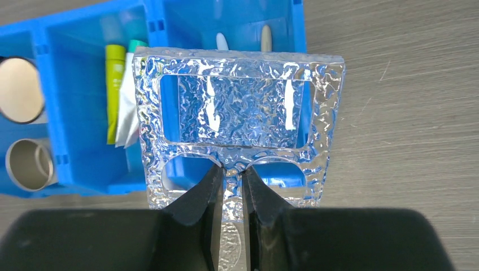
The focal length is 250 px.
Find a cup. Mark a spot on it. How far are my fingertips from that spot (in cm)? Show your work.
Where the fingertips would meet: pixel (231, 168), depth: about 14.9 cm
Cup: pixel (29, 161), depth: about 37.5 cm
Forward = object depth - fingertip depth = 37.5 - 14.9 = 22.6 cm
Right of the fingertips: about -31.9 cm
Down from the fingertips: about 1.7 cm
Distance = sqrt(forward^2 + right^2 + down^2) = sqrt(22.6^2 + (-31.9)^2 + 1.7^2) = 39.1 cm
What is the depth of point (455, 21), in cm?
29.8
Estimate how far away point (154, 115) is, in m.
0.14
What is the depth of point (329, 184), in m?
0.35
